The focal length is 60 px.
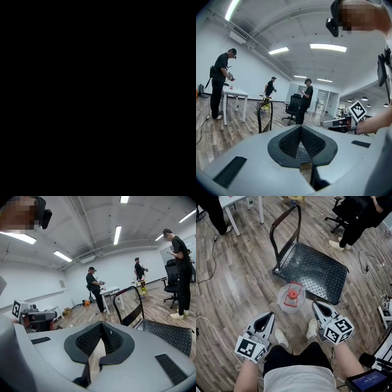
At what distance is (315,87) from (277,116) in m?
4.441

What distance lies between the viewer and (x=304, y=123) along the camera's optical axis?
7.290ft

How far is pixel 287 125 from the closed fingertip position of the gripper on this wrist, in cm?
189.5

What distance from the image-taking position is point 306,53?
9.395 feet

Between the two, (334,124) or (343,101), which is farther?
(343,101)

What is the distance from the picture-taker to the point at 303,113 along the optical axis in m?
1.552

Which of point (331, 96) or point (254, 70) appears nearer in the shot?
point (254, 70)

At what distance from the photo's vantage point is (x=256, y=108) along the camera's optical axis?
2.344 metres

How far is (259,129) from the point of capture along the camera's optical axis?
478 mm

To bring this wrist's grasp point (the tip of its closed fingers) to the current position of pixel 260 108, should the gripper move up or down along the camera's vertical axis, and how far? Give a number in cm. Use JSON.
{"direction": "down", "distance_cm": 4.8}

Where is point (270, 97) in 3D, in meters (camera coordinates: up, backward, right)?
(0.019, -2.039, -0.869)

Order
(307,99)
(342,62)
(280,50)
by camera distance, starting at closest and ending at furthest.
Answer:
(307,99), (280,50), (342,62)

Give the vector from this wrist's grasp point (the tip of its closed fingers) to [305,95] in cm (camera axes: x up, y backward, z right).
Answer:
(12.7, -137.6, 28.7)

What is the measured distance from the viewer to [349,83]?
2905 mm

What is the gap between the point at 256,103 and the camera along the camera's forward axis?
305.3cm

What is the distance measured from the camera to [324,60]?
2882 millimetres

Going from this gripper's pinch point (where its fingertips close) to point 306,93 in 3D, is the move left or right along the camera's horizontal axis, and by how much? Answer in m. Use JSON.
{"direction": "right", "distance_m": 0.315}

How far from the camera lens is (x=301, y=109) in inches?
60.67

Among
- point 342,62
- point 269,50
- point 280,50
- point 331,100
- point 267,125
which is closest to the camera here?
point 267,125

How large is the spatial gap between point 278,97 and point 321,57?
4759mm

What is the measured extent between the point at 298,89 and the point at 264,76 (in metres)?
3.351

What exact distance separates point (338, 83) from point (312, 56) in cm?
352.1

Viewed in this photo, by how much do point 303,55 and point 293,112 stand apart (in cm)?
340.3

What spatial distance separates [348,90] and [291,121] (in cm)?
408.3

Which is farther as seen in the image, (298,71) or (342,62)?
(298,71)

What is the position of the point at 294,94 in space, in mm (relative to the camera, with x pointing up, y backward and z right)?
(150, -2364, 38)

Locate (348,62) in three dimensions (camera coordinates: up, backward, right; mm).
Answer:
(2022, -2144, 3071)
